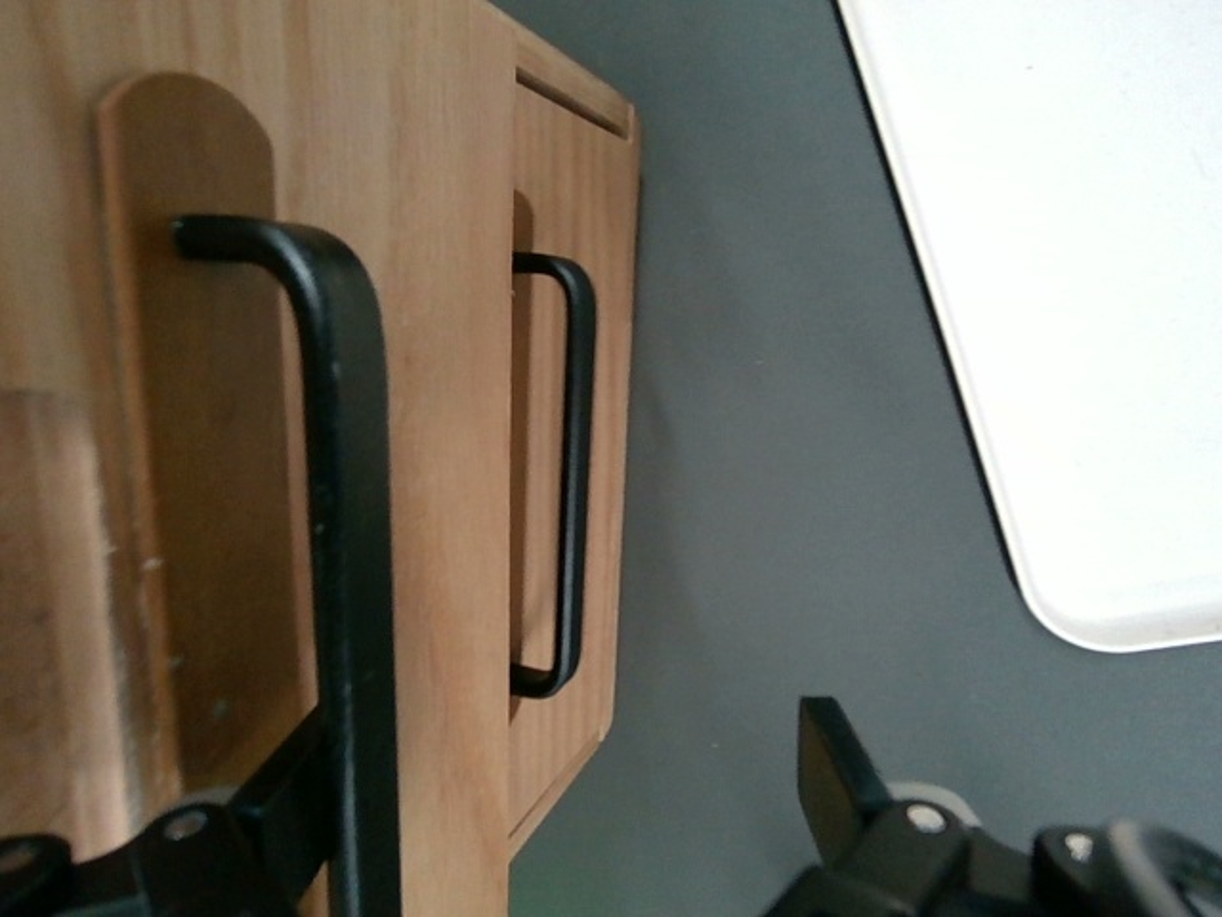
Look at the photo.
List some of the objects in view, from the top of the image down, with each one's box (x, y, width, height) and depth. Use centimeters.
wooden cabinet: [0, 0, 638, 915], 18.3 cm
white plastic tray: [840, 0, 382, 651], 30.1 cm

